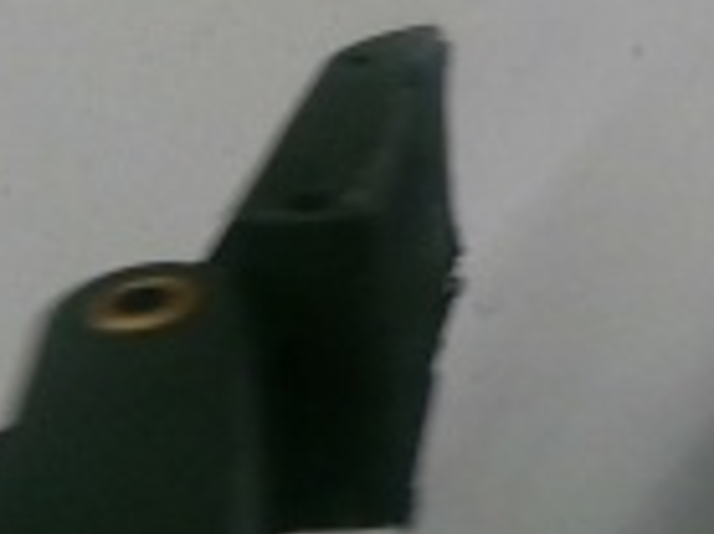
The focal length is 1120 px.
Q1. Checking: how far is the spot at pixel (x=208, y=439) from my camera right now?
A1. 6.9 cm from the camera.

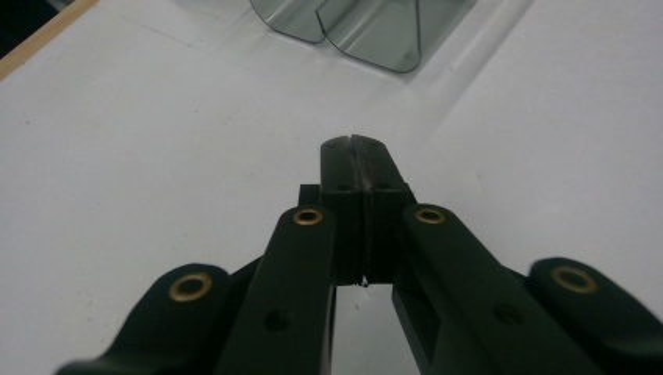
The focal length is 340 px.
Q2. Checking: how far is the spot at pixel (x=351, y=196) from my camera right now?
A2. 8.8 cm from the camera.

